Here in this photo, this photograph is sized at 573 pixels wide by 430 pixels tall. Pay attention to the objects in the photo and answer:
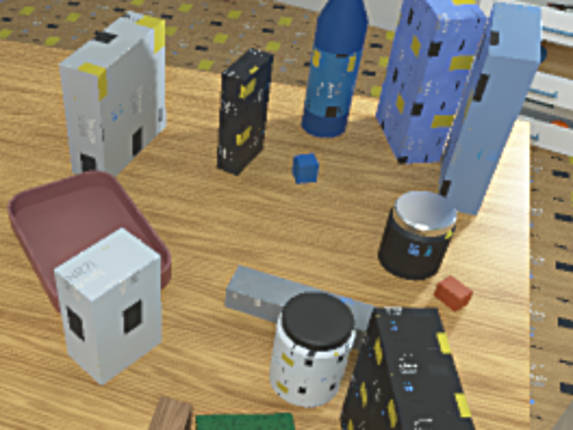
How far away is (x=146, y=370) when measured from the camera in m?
0.849

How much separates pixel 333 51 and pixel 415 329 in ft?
1.908

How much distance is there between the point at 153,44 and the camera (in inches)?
43.49

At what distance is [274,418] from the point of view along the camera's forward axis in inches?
30.56

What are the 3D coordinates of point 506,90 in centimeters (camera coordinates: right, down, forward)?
(26.9, -15.3, 101.1)

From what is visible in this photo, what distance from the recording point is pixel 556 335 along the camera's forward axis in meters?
2.191

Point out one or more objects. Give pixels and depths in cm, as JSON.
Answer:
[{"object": "box", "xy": [244, 109], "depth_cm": 108.1}]

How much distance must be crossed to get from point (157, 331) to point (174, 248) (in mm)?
181

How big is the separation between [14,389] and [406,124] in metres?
0.714

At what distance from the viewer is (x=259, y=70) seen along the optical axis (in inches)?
42.48

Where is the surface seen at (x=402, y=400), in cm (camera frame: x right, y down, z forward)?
(9.7, 15.9, 63.3)

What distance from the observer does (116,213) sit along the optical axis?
41.54 inches

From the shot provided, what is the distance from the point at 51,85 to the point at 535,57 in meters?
0.799

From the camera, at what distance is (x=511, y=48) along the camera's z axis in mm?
1000

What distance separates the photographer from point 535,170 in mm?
2787
